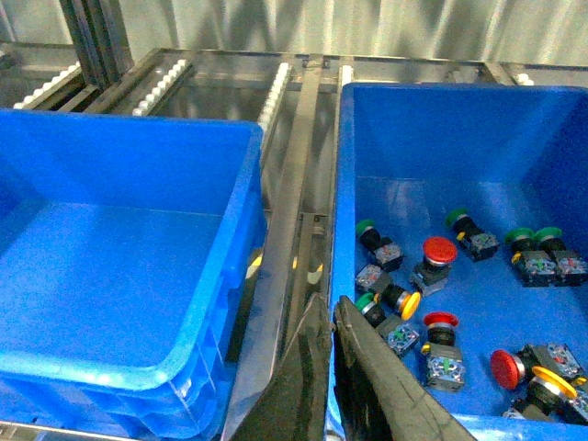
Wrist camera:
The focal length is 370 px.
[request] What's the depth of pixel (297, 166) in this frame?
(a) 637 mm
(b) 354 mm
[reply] a
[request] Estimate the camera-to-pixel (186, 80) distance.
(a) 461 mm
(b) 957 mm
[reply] b
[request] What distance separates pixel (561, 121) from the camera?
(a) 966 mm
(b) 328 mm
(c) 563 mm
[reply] c
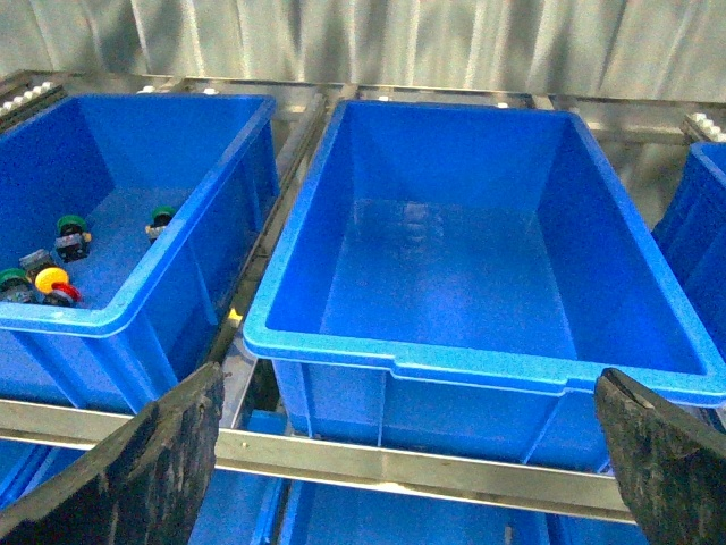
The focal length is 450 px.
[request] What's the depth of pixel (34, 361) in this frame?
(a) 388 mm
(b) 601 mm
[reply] a
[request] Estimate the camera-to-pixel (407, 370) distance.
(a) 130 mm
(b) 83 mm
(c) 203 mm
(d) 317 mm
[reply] d
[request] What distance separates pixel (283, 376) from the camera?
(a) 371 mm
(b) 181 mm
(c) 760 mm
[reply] a
